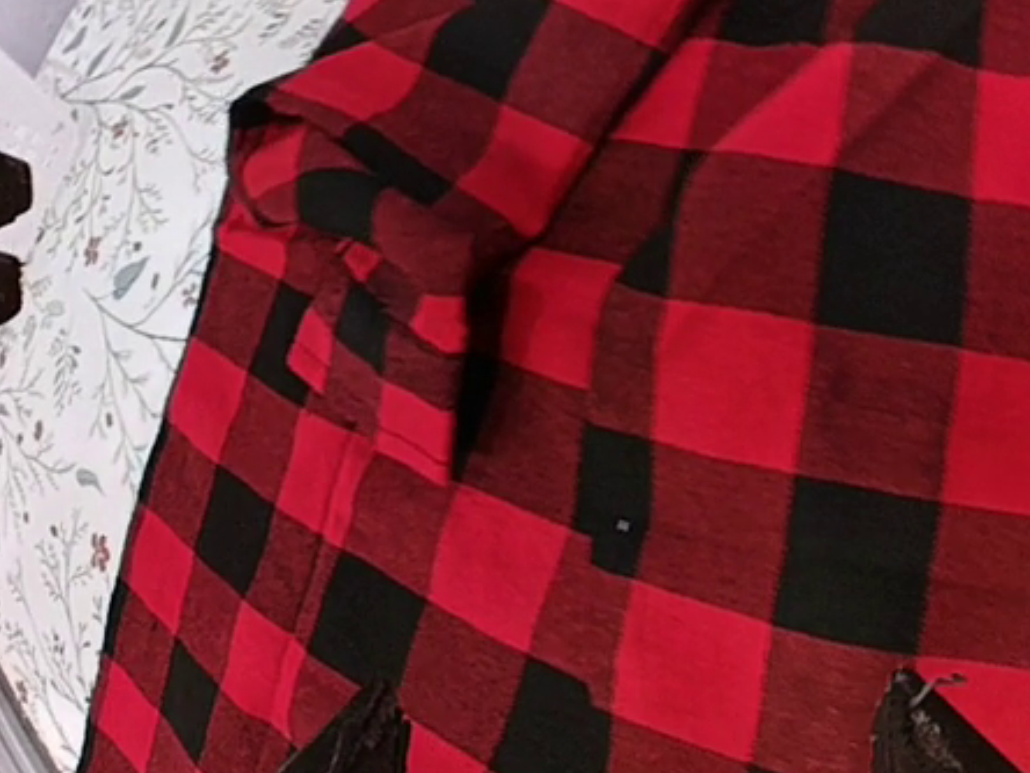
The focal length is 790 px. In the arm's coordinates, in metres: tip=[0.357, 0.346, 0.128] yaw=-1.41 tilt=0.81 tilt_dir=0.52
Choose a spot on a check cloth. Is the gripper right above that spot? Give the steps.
Check cloth: at (729, 314)
Going straight down, the gripper lands at: (778, 635)
Error right in the picture ≈ -0.006 m
Error up in the picture ≈ 0.080 m
Picture right, in the arm's axes = (cos(yaw), sin(yaw)) = (cos(-1.41), sin(-1.41)) = (0.160, -0.987)
Picture up, in the arm's axes = (-sin(yaw), cos(yaw)) = (0.987, 0.160)
Move = error right × picture right + error up × picture up = -0.006 × (0.160, -0.987) + 0.080 × (0.987, 0.160) = (0.078, 0.019) m
New position = tip + move = (0.357, 0.346) + (0.078, 0.019) = (0.435, 0.365) m
Length of the move = √(0.078² + 0.019²) = 0.080 m
Lined up (within 0.02 m)? 0.080 ≥ 0.02, so no
